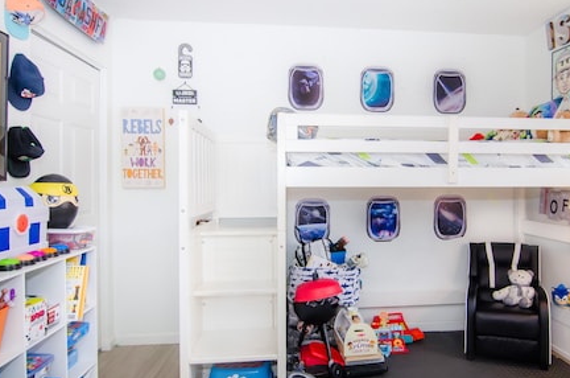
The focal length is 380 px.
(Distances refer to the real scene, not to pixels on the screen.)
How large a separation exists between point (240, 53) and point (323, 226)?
155 cm

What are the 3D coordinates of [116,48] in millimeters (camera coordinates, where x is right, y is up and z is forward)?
(-1277, 1094, 3138)

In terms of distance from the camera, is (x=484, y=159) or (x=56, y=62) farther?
(x=56, y=62)

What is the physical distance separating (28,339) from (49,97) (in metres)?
1.48

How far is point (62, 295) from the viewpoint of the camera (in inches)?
77.1

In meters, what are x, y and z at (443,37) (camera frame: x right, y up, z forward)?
(1.38, 1.31, 3.07)

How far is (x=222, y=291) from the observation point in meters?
2.24

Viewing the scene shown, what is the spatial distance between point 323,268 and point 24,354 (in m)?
1.61

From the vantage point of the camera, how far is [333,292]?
2243 millimetres

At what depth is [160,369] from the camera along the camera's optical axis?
2749mm

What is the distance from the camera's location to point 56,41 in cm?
256

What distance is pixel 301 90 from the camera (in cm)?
309

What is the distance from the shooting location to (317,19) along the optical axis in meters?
2.94

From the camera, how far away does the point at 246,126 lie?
10.2ft

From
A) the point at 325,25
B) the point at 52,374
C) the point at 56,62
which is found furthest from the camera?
the point at 325,25

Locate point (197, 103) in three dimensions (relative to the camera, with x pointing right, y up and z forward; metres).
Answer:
(-0.67, 0.68, 3.12)

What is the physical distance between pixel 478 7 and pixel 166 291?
3.23 m

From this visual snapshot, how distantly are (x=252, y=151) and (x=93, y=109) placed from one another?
3.83ft

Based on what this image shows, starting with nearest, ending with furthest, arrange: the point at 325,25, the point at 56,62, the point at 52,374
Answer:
the point at 52,374 → the point at 56,62 → the point at 325,25

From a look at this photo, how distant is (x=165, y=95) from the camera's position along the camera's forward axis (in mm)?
3132

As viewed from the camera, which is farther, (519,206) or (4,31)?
(519,206)

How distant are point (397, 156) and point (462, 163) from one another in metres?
0.38

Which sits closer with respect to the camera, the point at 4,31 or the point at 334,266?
the point at 4,31
